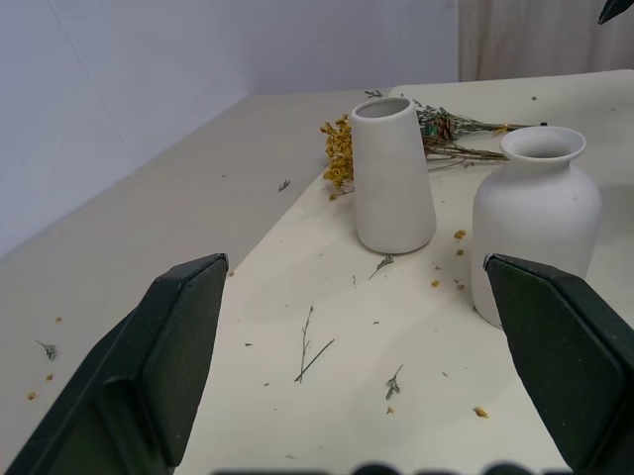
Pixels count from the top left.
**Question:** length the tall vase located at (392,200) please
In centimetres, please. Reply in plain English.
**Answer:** around 14.3 cm

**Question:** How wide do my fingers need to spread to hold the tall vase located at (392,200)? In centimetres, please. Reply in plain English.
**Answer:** Best guess: 6.5 cm.

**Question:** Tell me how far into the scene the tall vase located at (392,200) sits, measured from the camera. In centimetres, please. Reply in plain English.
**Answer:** It's roughly 34.8 cm from the lens.

